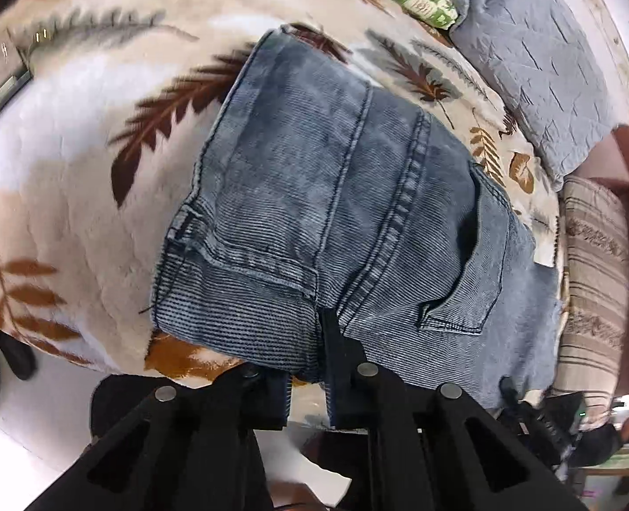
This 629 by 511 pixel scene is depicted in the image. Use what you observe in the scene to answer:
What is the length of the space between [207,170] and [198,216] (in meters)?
0.027

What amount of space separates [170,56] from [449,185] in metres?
0.204

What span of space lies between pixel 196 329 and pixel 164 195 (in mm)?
66

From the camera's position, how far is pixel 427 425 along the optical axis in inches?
2.65

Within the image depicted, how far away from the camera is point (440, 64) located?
1.011 feet

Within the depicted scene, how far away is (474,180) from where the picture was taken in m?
0.178

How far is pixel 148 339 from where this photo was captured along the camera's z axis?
0.113 m

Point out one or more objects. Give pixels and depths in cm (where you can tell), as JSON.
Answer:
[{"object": "grey quilted pillow", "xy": [537, 59]}, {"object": "pants", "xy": [342, 223], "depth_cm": 14.5}]

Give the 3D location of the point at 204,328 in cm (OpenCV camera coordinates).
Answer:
(-4.2, 2.8, 9.7)

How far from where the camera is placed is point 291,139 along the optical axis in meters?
0.133

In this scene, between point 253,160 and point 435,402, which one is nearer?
point 435,402

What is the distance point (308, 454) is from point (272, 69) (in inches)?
27.73

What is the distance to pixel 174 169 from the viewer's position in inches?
4.65

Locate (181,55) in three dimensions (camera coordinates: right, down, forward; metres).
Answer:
(-0.084, -0.127, 0.123)

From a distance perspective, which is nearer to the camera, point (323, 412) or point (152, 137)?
point (152, 137)

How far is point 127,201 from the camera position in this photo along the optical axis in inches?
4.19

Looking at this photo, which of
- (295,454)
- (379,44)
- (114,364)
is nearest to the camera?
(114,364)

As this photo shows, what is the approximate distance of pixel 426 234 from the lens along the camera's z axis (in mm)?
163
